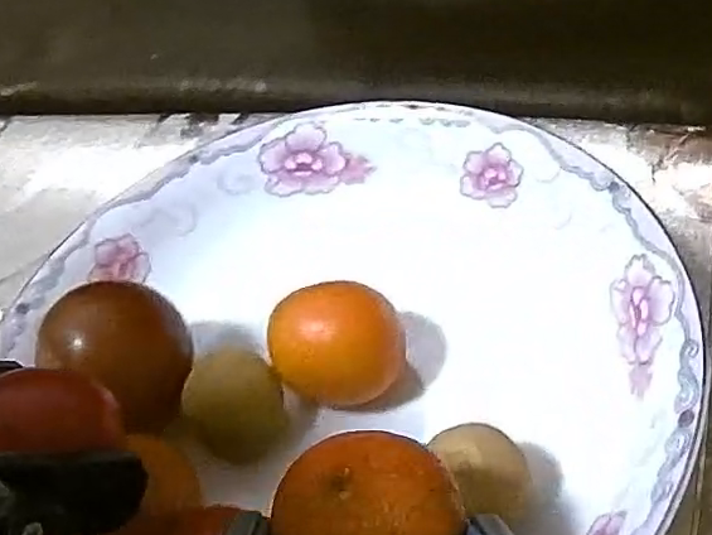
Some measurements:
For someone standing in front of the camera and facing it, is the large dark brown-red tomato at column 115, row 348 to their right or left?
Right.
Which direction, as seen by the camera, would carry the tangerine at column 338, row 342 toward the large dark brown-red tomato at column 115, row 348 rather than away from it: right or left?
Left.
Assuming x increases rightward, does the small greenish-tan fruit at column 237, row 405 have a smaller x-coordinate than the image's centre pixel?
Yes.
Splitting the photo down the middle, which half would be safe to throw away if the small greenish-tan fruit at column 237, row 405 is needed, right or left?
Right.
